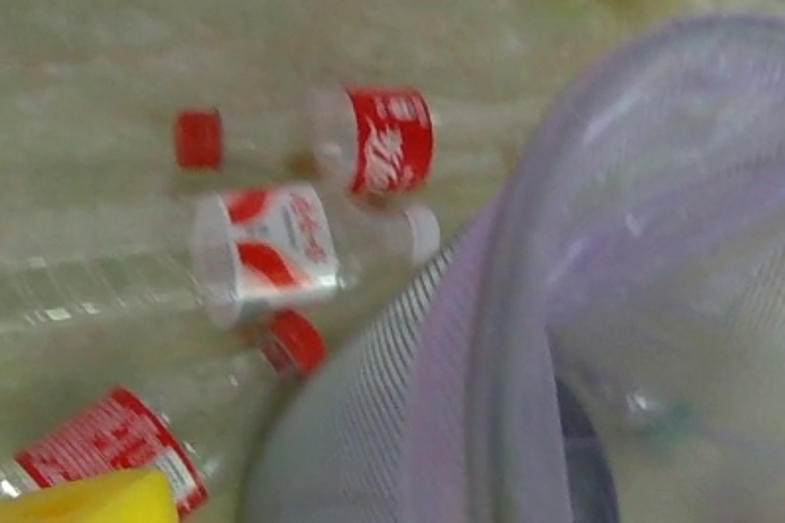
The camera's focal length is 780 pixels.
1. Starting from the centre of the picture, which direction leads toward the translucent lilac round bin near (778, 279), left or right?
right
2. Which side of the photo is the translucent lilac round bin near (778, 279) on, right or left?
right
